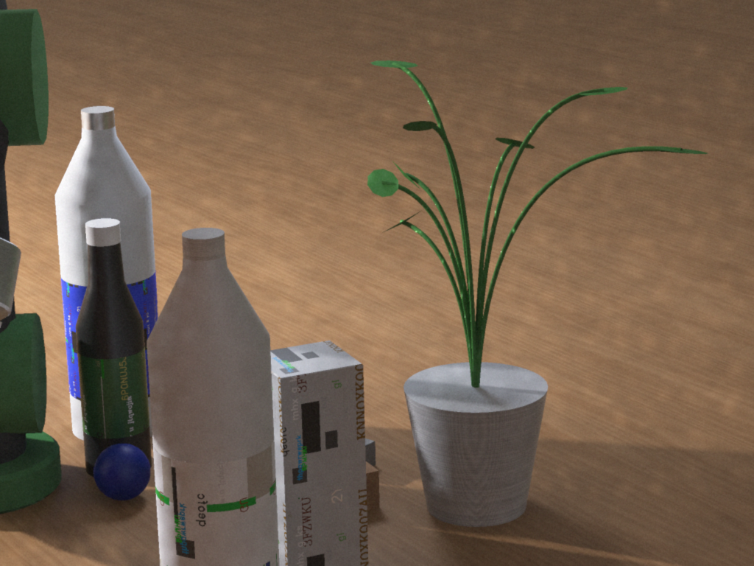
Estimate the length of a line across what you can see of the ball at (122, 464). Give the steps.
Actual size ≈ 4.8 cm
Endpoints: (122, 444), (122, 500)
Size in the image = 500 - 444 = 56 px
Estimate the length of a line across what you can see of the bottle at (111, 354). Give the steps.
Actual size ≈ 20.1 cm
Endpoints: (102, 219), (117, 442)
Size in the image = sqrt((117 - 102)^2 + (442 - 219)^2) = 224 px
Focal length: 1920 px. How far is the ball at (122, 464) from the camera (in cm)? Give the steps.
Distance from the camera = focal length * actual size / size in the image = 1920 * 4.8 / 56 = 164.6 cm
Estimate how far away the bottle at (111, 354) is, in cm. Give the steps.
Distance from the camera = focal length * actual size / size in the image = 1920 * 20.1 / 224 = 172.3 cm
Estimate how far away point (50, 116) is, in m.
3.209
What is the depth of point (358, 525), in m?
1.487
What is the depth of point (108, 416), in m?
1.708
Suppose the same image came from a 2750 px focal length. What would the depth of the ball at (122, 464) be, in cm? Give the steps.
Distance from the camera = focal length * actual size / size in the image = 2750 * 4.8 / 56 = 235.7 cm
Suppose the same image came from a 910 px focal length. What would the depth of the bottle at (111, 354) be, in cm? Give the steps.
Distance from the camera = focal length * actual size / size in the image = 910 * 20.1 / 224 = 81.7 cm
